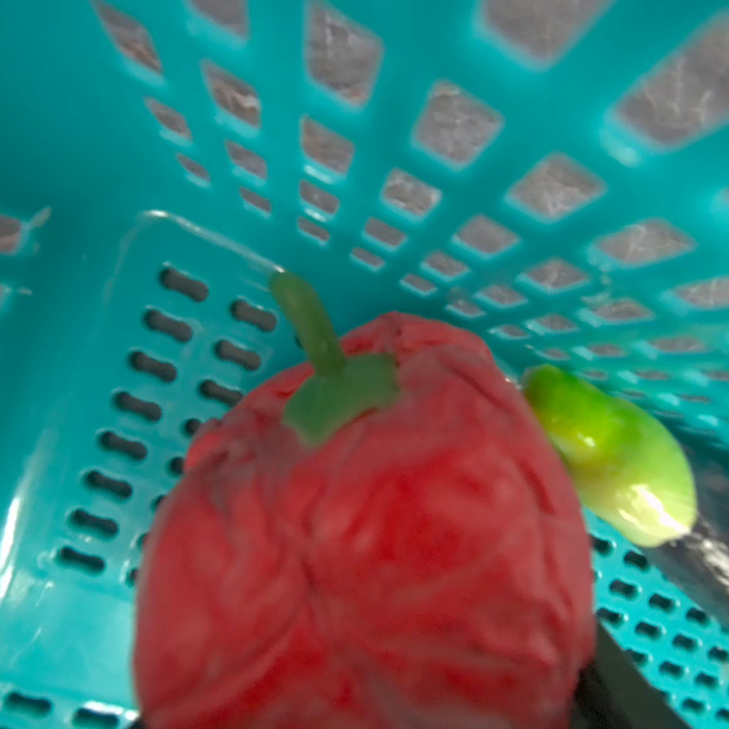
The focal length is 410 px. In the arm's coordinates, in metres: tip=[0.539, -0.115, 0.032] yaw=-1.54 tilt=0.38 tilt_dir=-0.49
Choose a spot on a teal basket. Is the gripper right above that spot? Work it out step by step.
Teal basket: at (37, 320)
Spot straight below the gripper: (386, 566)
Offset right in the image ~ -0.068 m
Offset up in the image ~ 0.060 m
Image right, in the arm's axes = (cos(yaw), sin(yaw)) = (cos(-1.54), sin(-1.54)) = (0.031, -1.000)
Image up, in the arm's axes = (-sin(yaw), cos(yaw)) = (1.000, 0.031)
Move = offset right * image right + offset up * image up = -0.068 * (0.031, -1.000) + 0.060 * (1.000, 0.031) = (0.058, 0.070) m
Target = tip + move = (0.539, -0.115) + (0.058, 0.070) = (0.597, -0.045) m
Distance to move = sqrt(0.058**2 + 0.070**2) = 0.091 m
Lined up (within 0.02 m)? 0.091 >= 0.02, so no
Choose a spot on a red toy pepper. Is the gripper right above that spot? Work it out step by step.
Red toy pepper: at (304, 639)
Spot straight below the gripper: (386, 566)
Offset right in the image ~ -0.018 m
Offset up in the image ~ 0.023 m, ignoring height (the point only appears below the landing spot because of the viewpoint)
Image right, in the arm's axes = (cos(yaw), sin(yaw)) = (cos(-1.54), sin(-1.54)) = (0.031, -1.000)
Image up, in the arm's axes = (-sin(yaw), cos(yaw)) = (1.000, 0.031)
Move = offset right * image right + offset up * image up = -0.018 * (0.031, -1.000) + 0.023 * (1.000, 0.031) = (0.022, 0.019) m
Target = tip + move = (0.539, -0.115) + (0.022, 0.019) = (0.561, -0.096) m
Distance to move = sqrt(0.022**2 + 0.019**2) = 0.029 m
Lined up (within 0.02 m)? 0.029 >= 0.02, so no
